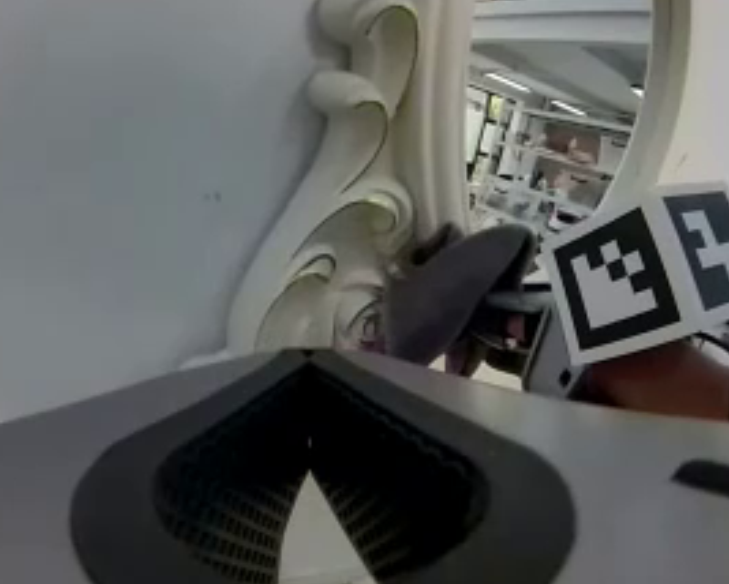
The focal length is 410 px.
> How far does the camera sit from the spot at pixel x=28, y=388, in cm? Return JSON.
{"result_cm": 25.7}
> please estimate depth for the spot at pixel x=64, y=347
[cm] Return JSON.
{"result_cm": 25.7}
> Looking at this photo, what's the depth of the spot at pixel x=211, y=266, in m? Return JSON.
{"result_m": 0.284}
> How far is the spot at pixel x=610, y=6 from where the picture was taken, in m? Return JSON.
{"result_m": 3.309}
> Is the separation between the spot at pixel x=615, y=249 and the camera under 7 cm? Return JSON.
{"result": false}
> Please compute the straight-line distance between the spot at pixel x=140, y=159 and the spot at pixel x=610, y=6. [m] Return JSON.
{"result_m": 4.935}
